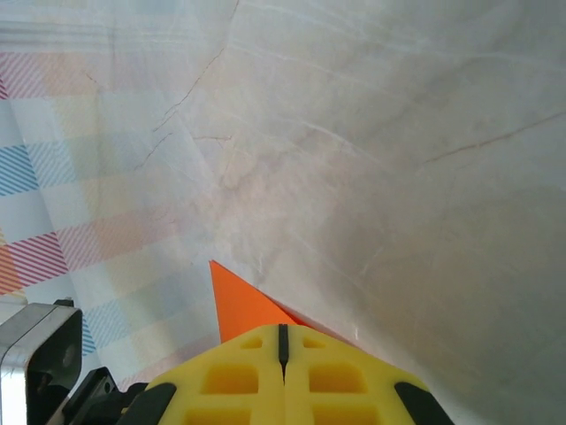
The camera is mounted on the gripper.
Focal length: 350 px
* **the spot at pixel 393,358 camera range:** 90mm
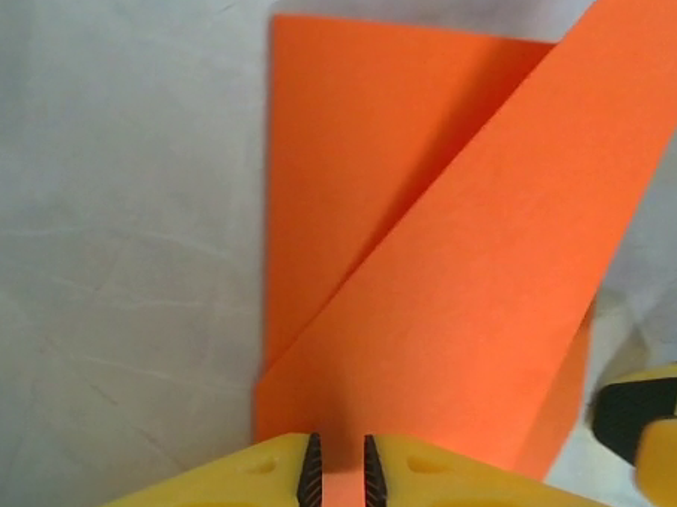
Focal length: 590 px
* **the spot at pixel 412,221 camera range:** 91mm
